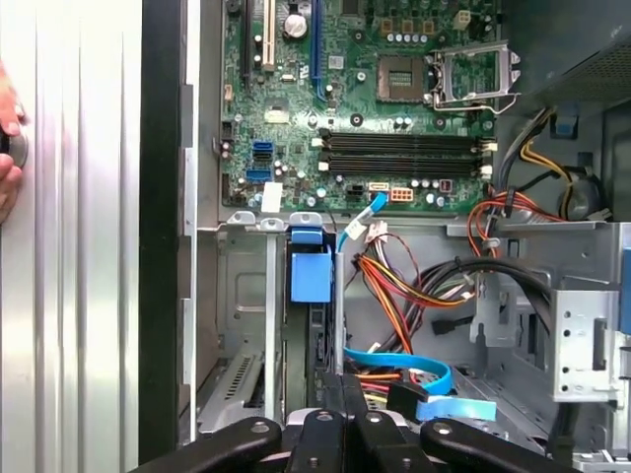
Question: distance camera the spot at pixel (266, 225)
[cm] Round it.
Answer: It's about 21 cm away.

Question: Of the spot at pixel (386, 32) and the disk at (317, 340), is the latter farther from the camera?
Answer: no

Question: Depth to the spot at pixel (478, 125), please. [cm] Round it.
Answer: The spot at pixel (478, 125) sits about 35 cm away.

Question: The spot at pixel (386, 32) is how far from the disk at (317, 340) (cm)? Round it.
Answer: Roughly 28 cm.

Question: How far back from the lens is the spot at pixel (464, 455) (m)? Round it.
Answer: Depth: 0.10 m.

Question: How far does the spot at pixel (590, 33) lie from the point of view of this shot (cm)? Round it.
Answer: Maybe 24 cm.

